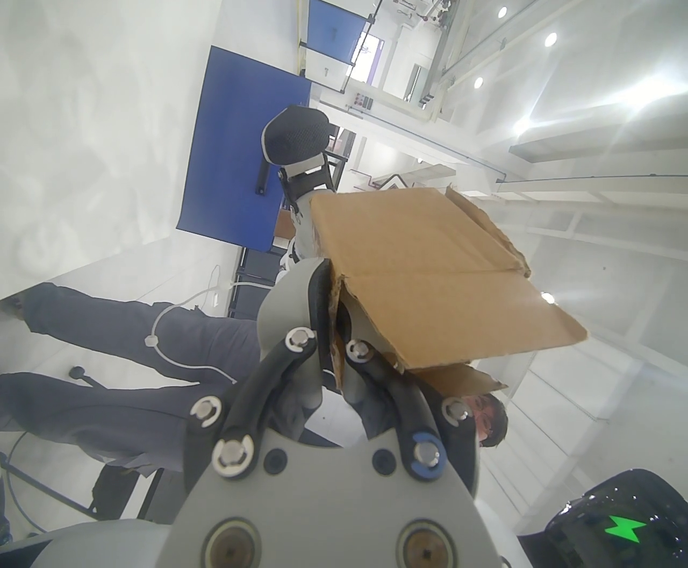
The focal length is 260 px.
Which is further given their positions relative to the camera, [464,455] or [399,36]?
[399,36]

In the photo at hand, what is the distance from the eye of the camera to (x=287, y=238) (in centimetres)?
81.3

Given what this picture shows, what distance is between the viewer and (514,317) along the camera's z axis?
0.091 m

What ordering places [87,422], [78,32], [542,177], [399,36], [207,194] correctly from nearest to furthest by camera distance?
[78,32] < [207,194] < [87,422] < [542,177] < [399,36]

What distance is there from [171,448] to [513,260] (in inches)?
34.58

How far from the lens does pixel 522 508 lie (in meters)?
4.089

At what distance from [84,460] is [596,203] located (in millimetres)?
6853

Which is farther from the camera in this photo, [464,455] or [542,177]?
[542,177]

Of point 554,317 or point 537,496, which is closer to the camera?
point 554,317

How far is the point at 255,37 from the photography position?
8.017 ft

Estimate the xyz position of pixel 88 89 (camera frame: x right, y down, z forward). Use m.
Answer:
(-0.244, -0.194, 0.230)

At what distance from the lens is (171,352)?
0.768 m

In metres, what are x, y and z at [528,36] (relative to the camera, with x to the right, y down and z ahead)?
(3.127, -3.995, 3.711)

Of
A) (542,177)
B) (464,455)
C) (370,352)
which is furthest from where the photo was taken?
(542,177)

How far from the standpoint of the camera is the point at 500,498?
4.423 meters

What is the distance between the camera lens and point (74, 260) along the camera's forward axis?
0.912 ft

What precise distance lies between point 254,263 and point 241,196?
12.484 feet

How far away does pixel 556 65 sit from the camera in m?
3.764

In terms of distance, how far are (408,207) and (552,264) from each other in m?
6.256

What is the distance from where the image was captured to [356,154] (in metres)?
6.725

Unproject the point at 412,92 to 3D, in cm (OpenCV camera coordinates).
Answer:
(177.0, -432.4, 565.4)

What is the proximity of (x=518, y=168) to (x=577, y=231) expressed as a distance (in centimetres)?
172.9

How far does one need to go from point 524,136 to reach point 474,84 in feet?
5.654
